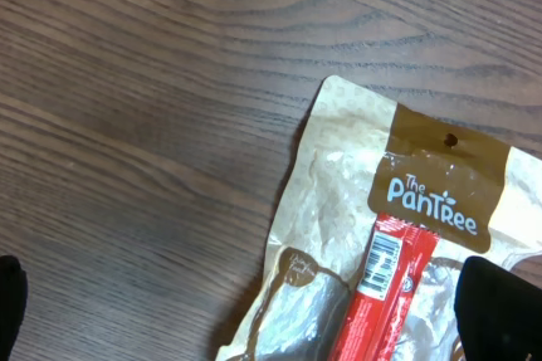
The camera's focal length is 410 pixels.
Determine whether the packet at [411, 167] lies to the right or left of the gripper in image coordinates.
right
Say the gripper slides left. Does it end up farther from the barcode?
yes
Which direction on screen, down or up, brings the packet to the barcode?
down
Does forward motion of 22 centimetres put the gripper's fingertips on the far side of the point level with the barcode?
yes
